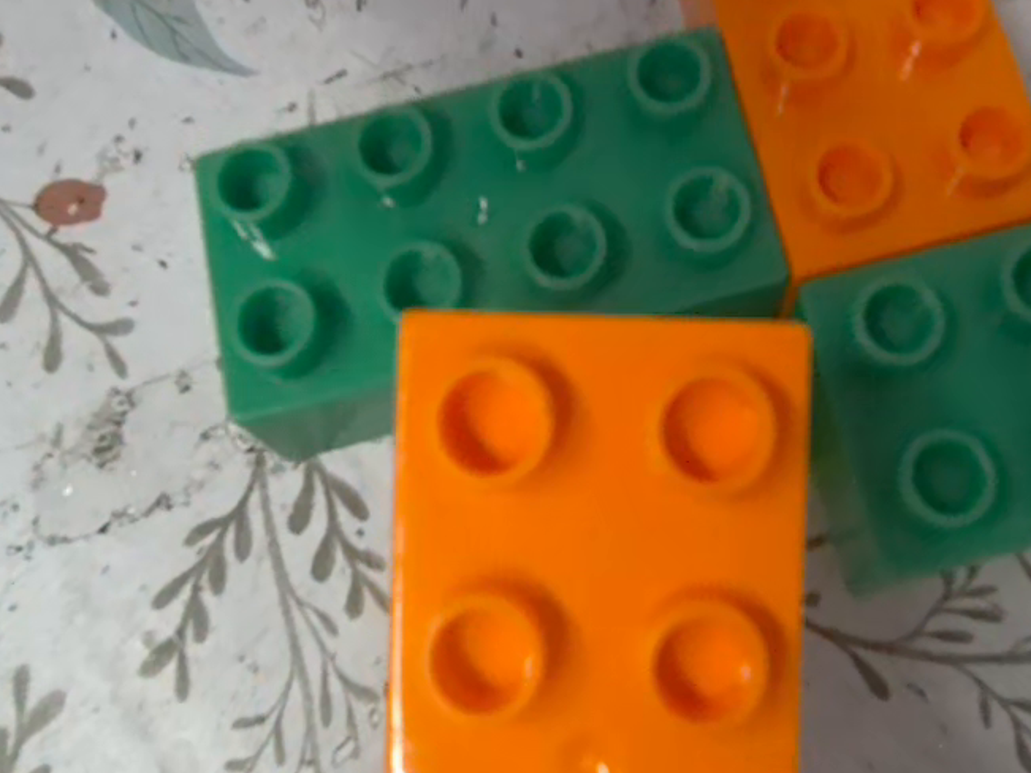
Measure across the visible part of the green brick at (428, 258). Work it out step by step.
True span: about 6.3 cm
Endpoints: (215, 315), (760, 170)
Span in pixels = sqrt((760 - 215)^2 + (315 - 170)^2) = 564 px
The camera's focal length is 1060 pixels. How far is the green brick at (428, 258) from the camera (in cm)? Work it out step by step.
Depth = focal length * true span / span in pixels = 1060 * 6.3 / 564 = 11.8 cm
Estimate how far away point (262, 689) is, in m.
0.147
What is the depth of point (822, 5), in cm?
12.3
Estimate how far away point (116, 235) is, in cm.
16.5
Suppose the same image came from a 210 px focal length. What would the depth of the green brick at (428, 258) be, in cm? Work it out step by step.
Depth = focal length * true span / span in pixels = 210 * 6.3 / 564 = 2.3 cm
